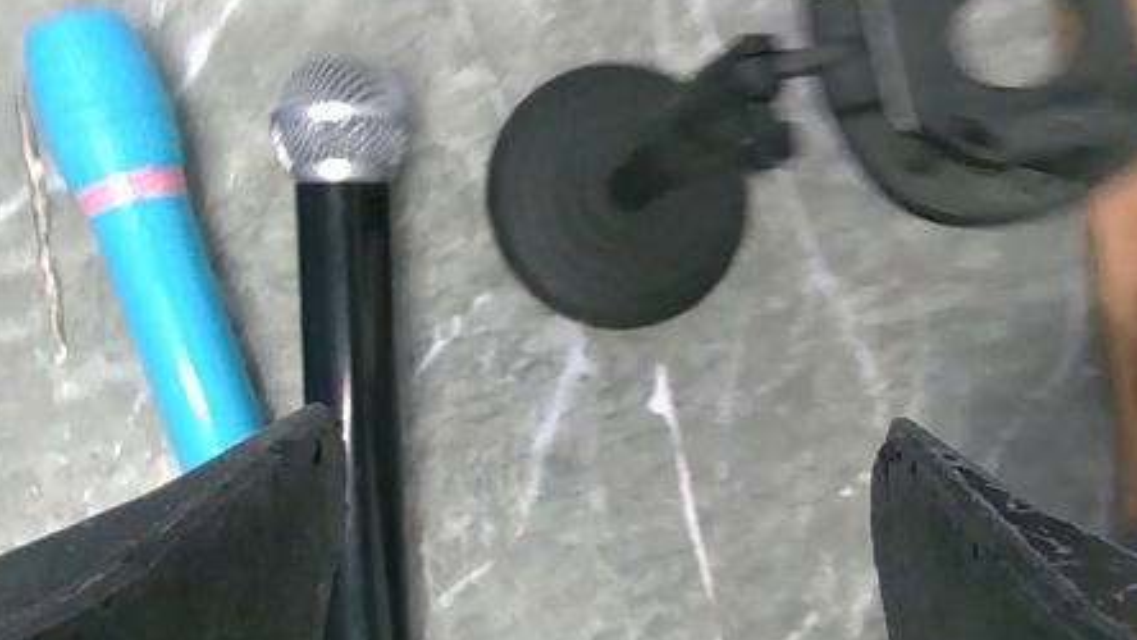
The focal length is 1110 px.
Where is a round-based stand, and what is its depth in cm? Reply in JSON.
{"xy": [615, 264], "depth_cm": 44.5}
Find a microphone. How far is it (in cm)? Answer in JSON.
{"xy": [344, 103], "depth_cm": 39.3}
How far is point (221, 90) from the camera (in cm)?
43.1
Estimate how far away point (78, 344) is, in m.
0.41
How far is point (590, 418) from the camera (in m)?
0.45
